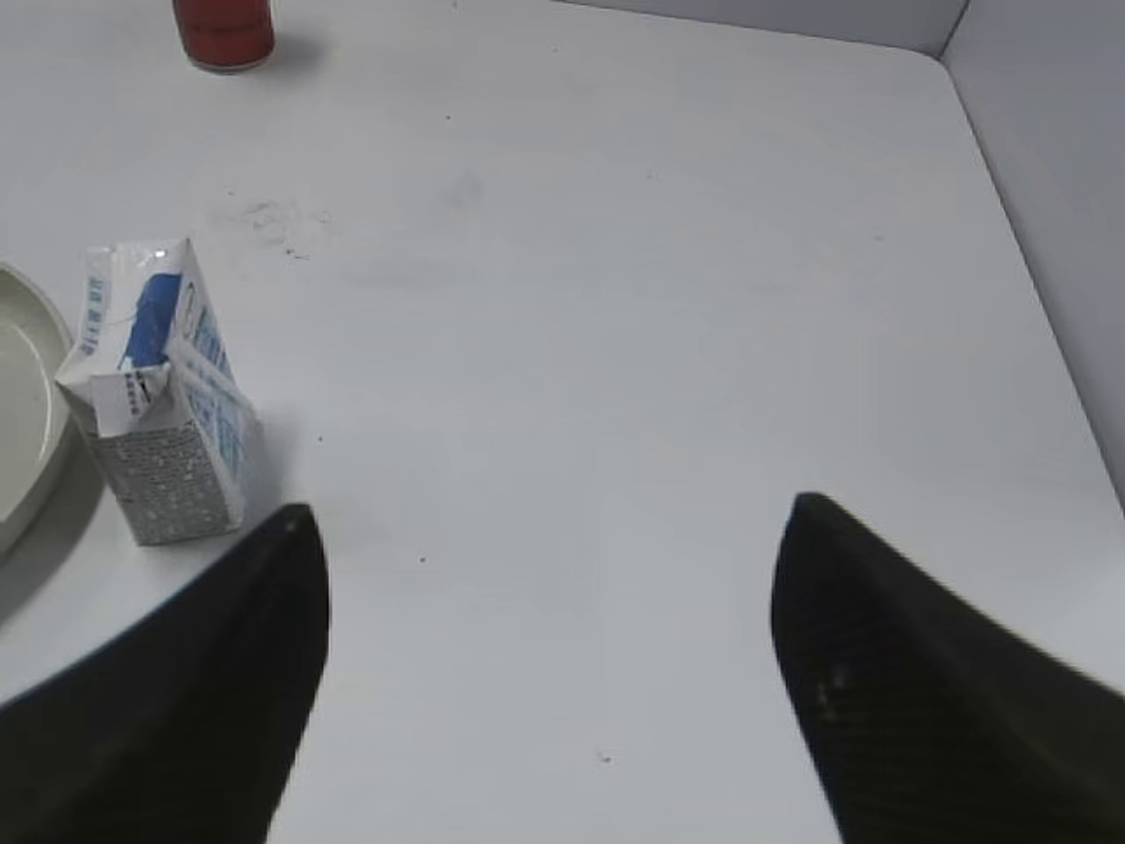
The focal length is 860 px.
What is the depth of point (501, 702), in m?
0.323
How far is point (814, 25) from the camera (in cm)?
64.9
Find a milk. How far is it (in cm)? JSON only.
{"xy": [153, 407], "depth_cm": 29.0}
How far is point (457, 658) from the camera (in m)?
0.332
